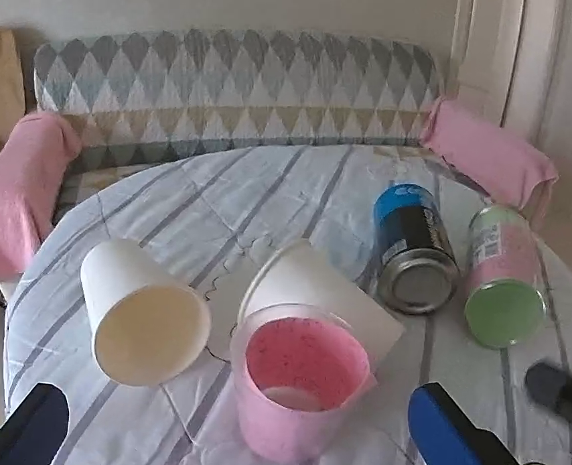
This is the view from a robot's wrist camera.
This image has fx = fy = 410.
Operator: does point (x=165, y=419) sit further than 5 inches away from the lens
(Y/N)
Robot: Y
Operator: Estimate how far from the lens the green lid at (x=505, y=315) is. I need it in inches. Answer in a sentence.
Robot: The depth is 10.8 inches.
Operator: Need depth of the sofa at (x=232, y=94) from the camera. I need it in inches. Answer in a sentence.
Robot: It's roughly 53.3 inches from the lens.
Operator: Which one's further back, the white paper cup at (x=141, y=308) or the dark blue can at (x=412, y=248)? Tell me briefly.
Robot: The dark blue can, I'd say.
Operator: Give me the depth of point (x=306, y=93). I need it in inches. Tell me briefly.
Robot: Depth: 57.1 inches.
Operator: Say the depth of point (x=204, y=135). I need it in inches. Tell me briefly.
Robot: Close to 53.6 inches.
